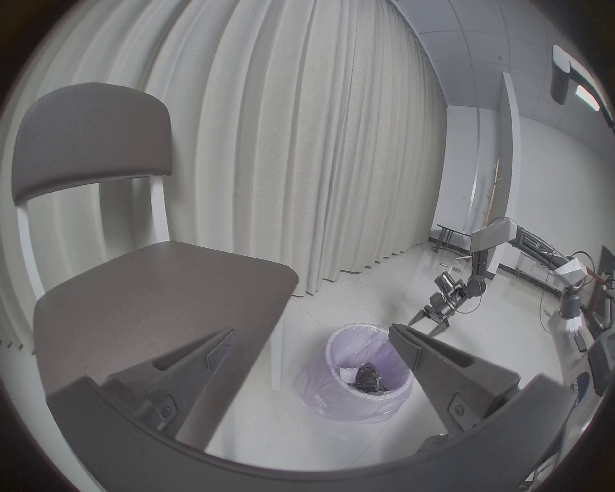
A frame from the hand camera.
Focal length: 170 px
The picture puts the spot at <271, 394> at a depth of sixteen inches.
In camera coordinates, the spot at <175, 186> has a depth of sixteen inches.
The depth of the spot at <307, 289> is thirty-six inches.
Straight-line distance, the spot at <271, 394> to the spot at <241, 220>: twenty-four inches.
The spot at <241, 220> sits twenty-three inches from the camera.
The spot at <419, 297> is more remote from the camera than the spot at <303, 166> by thirteen inches.
The spot at <203, 140> lies at roughly sixteen inches from the camera.
